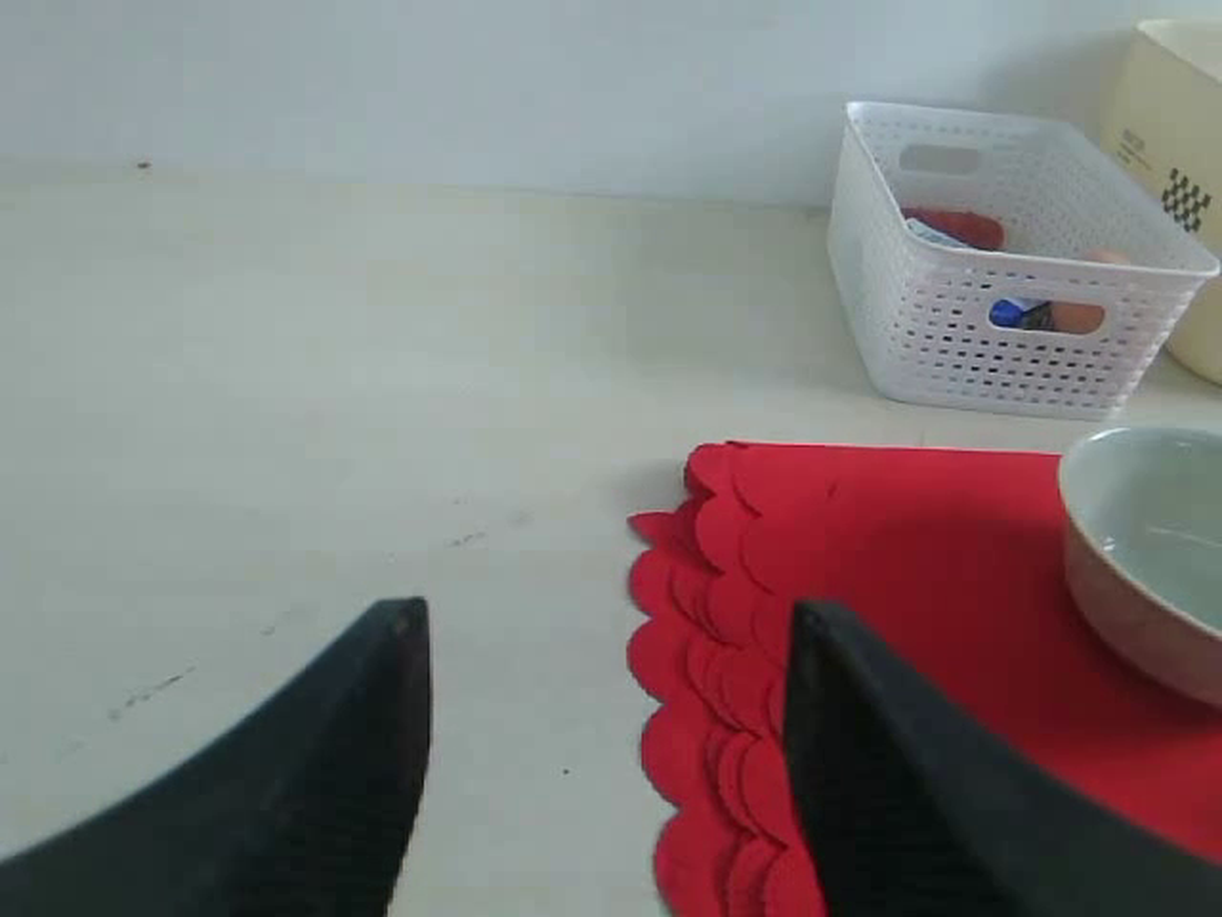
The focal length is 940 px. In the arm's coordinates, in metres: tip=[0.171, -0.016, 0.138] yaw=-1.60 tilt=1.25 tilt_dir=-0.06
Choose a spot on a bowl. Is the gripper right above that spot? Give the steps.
Bowl: pixel (1138, 486)
Going straight down, the gripper lands: below the image
Offset right in the image ≈ 0.224 m
Offset up in the image ≈ 0.206 m
Image right, in the arm's axes = (cos(yaw), sin(yaw)) = (cos(-1.60), sin(-1.60)) = (-0.029, -1.000)
Image up, in the arm's axes = (-sin(yaw), cos(yaw)) = (1.000, -0.029)
Move = offset right × image right + offset up × image up = 0.224 × (-0.029, -1.000) + 0.206 × (1.000, -0.029) = (0.200, -0.230) m
Goal = tip + move = (0.171, -0.016) + (0.200, -0.230) = (0.371, -0.246) m
Distance to move = √(0.200² + (-0.230)²) = 0.305 m
Lined up (within 0.02 m)? 0.305 ≥ 0.02, so no
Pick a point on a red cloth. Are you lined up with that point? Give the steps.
Red cloth: pixel (936, 543)
Going straight down, the gripper lands: below the image
Offset right in the image ≈ 0.148 m
Offset up in the image ≈ 0.196 m
Image right, in the arm's axes = (cos(yaw), sin(yaw)) = (cos(-1.60), sin(-1.60)) = (-0.029, -1.000)
Image up, in the arm's axes = (-sin(yaw), cos(yaw)) = (1.000, -0.029)
Move = offset right × image right + offset up × image up = 0.148 × (-0.029, -1.000) + 0.196 × (1.000, -0.029) = (0.192, -0.154) m
Goal = tip + move = (0.171, -0.016) + (0.192, -0.154) = (0.363, -0.170) m
Distance to move = √(0.192² + (-0.154)²) = 0.246 m
Lined up (within 0.02 m)? 0.246 ≥ 0.02, so no
